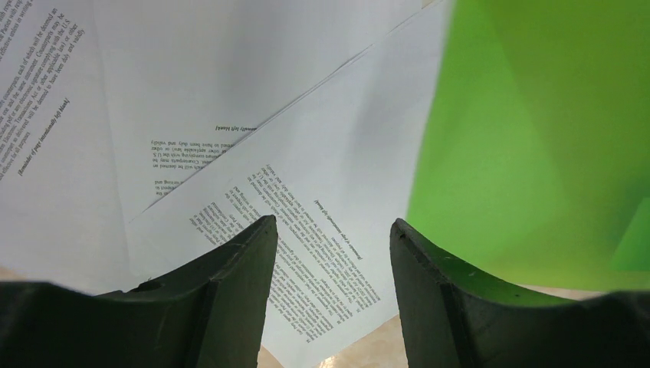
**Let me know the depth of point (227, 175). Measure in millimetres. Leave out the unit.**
249

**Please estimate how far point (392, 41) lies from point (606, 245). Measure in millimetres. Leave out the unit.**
277

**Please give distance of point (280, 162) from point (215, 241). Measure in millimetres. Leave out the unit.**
85

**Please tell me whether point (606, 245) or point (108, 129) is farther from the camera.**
point (606, 245)

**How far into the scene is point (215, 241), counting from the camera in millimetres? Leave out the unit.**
266

